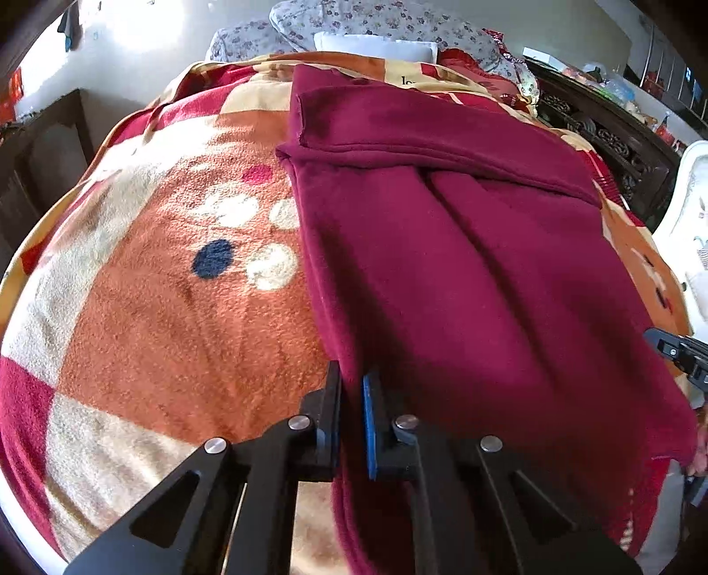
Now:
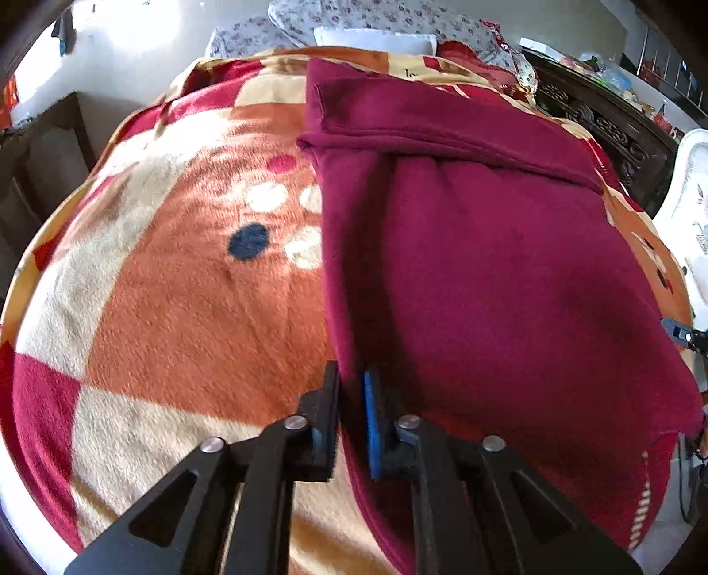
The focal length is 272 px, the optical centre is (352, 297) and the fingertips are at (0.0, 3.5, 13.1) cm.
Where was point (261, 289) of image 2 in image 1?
[219, 310]
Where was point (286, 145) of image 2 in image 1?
[265, 155]
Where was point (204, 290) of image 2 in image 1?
[166, 308]
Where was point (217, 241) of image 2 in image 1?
[183, 257]
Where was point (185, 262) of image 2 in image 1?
[151, 278]
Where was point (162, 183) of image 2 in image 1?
[140, 193]
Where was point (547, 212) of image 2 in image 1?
[540, 226]
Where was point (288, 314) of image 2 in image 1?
[242, 337]
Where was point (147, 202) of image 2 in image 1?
[124, 212]
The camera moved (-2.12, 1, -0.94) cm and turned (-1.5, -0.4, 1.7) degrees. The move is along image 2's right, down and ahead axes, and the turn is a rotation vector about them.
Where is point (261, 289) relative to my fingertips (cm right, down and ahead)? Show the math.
In image 1: (219, 310)
Lens distortion: too large to triangulate
Depth by eye ≈ 14.8 cm
Right of the camera ≈ -5.1 cm
Down from the camera ≈ -0.4 cm
From the fingertips = (right, down, depth) - fingertips = (-5.1, -0.4, 14.8) - (0.0, 3.5, 13.1) = (-5.1, -3.9, 1.7) cm
Between the fingers? no
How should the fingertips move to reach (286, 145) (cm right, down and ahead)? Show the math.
In image 1: (265, 155)
Lens distortion: too large to triangulate
Depth by eye ≈ 23.2 cm
Right of the camera ≈ -6.4 cm
Down from the camera ≈ -15.0 cm
From the fingertips = (right, down, depth) - fingertips = (-6.4, -15.0, 23.2) - (0.0, 3.5, 13.1) = (-6.4, -18.5, 10.1) cm
Between the fingers? no
